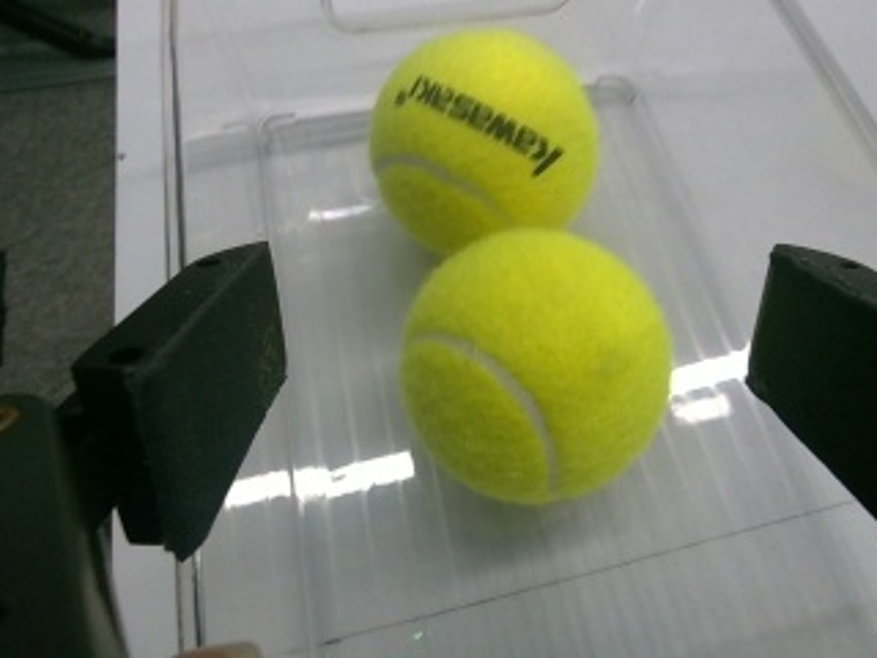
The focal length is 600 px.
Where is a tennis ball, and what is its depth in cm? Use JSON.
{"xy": [538, 344], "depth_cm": 13.1}
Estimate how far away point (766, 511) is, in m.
0.17
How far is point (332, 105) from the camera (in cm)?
23.2
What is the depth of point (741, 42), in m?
0.27
